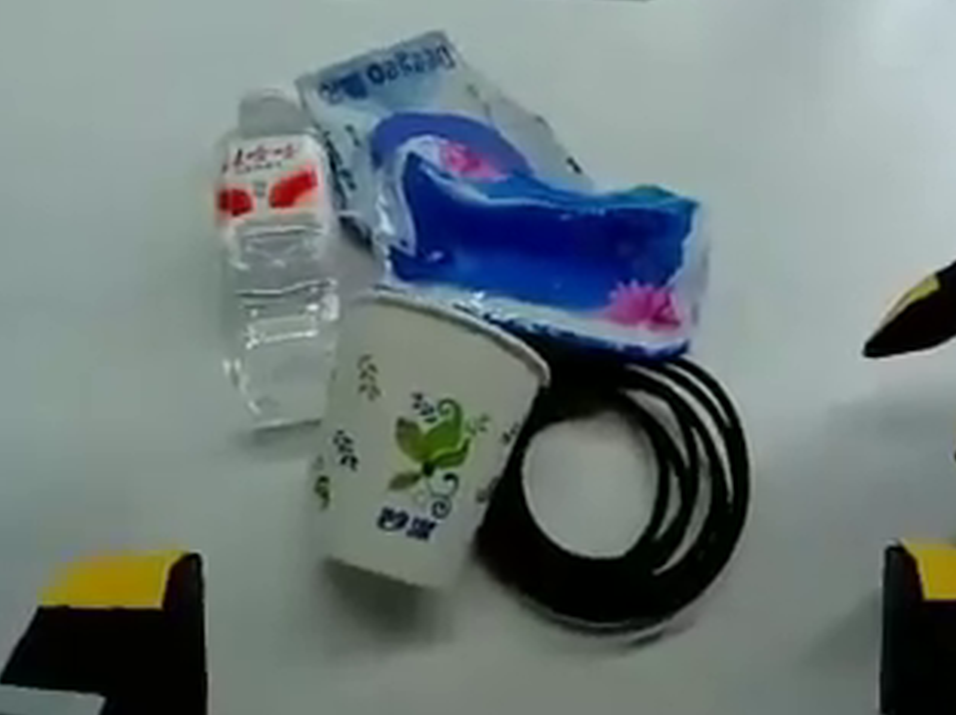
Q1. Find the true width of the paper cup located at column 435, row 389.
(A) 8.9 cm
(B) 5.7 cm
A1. B

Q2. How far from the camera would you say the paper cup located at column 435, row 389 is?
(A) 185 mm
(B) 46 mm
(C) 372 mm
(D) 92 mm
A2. A

